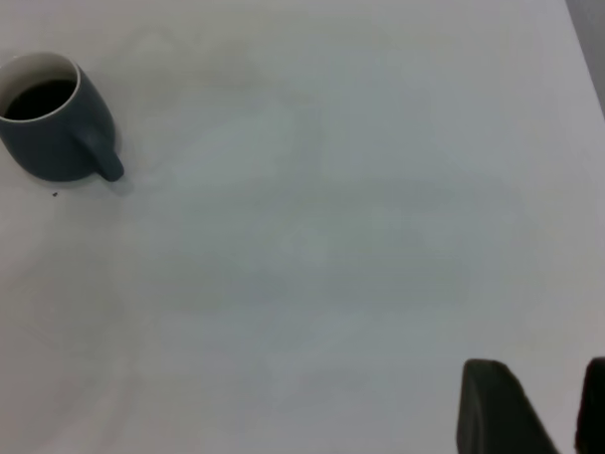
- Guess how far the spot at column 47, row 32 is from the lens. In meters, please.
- 0.654 meters
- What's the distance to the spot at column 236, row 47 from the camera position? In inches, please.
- 25.4 inches
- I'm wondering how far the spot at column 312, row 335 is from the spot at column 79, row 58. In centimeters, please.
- 38.5 centimeters
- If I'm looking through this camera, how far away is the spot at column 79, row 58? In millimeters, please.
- 637 millimeters
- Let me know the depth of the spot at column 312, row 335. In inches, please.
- 19.4 inches
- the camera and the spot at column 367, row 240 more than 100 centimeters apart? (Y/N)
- N
